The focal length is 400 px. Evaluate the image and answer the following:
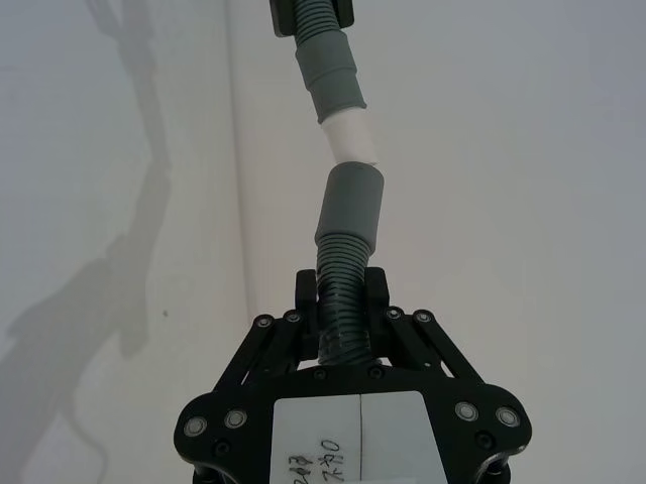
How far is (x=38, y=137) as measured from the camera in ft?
0.576

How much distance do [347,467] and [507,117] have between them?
41.5 centimetres

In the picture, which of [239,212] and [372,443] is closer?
[372,443]

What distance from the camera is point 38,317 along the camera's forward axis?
0.166 meters

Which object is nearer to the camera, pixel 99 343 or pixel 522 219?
pixel 99 343

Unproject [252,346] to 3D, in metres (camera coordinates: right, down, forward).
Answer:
(-0.025, 0.037, 0.140)

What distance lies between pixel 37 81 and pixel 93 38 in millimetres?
48

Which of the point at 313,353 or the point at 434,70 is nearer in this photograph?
the point at 313,353

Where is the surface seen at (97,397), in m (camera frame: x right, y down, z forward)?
(-0.108, 0.074, 0.187)

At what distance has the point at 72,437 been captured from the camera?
173 millimetres

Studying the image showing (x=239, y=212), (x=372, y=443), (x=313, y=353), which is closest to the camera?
(x=372, y=443)

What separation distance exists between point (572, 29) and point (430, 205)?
0.232 m

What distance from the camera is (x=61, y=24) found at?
0.635 ft

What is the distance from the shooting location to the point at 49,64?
0.185 m

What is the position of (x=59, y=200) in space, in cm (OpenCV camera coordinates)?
(-12.3, -1.9, 18.1)

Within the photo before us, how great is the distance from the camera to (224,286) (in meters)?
0.297

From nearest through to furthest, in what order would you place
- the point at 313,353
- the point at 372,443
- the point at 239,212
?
the point at 372,443 < the point at 313,353 < the point at 239,212

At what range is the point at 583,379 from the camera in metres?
0.401

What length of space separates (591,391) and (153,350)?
1.375 feet

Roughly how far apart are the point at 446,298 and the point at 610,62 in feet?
0.966

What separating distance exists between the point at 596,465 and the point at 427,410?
43.6 cm

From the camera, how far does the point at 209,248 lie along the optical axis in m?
0.285

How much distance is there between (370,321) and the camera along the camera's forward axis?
149 millimetres
